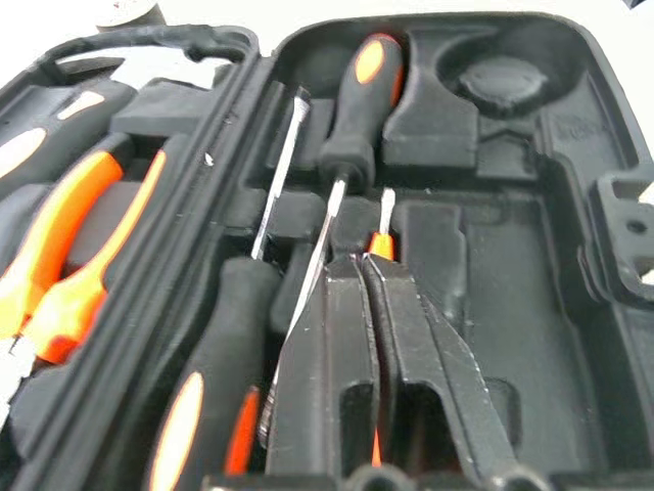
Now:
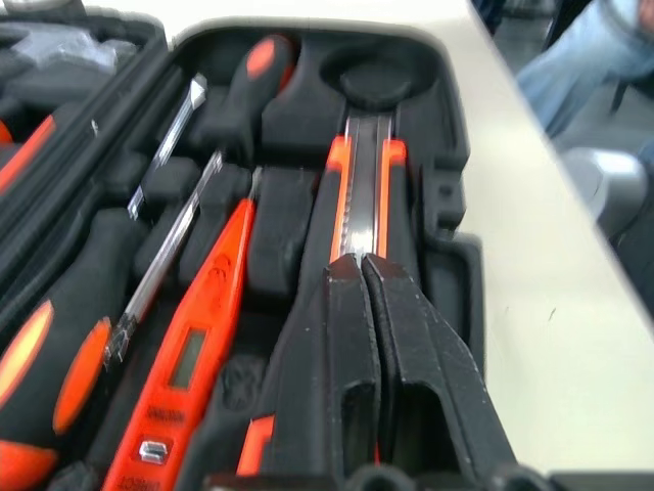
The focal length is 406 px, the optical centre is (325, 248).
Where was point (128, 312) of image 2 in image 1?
[276, 381]
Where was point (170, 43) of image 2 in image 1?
[269, 58]
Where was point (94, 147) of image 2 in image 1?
[211, 186]
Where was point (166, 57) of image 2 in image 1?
[267, 75]
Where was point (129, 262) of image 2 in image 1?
[264, 316]
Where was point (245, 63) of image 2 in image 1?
[353, 74]
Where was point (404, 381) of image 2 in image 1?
on the gripper
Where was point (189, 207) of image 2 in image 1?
[320, 251]
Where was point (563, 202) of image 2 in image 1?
out of view
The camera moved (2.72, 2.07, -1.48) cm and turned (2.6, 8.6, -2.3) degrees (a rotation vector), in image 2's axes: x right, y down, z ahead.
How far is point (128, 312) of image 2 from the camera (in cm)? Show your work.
Match in image 1: (276, 381)
Lens distortion: small
Corrected for the turn = (276, 381) rotated by (-2.6, -8.6, 2.3) degrees = (205, 403)
Parallax in y = 403 - 312 = 91 px
Pixels from centre = 403 - 248 = 155 px
Depth = (focal length * move down - pixels from centre * move ahead) / parallax = (406 * 2.07 - 155 * (-1.48)) / 91 = (840.42 - (-229.4)) / 91 = 1069.82 / 91 = 11.8 cm
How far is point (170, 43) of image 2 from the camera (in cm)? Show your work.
Match in image 1: (269, 58)
Lens distortion: small
Corrected for the turn = (269, 58) rotated by (-2.6, -8.6, 2.3) degrees = (214, 71)
Parallax in x = 214 - 170 = 44 px
Pixels from centre = 214 - 325 = -111 px
Depth = (focal length * move right - pixels from centre * move ahead) / parallax = (406 * 2.72 - (-111) * (-1.48)) / 44 = (1104.32 - 164.28) / 44 = 940.04 / 44 = 21.4 cm
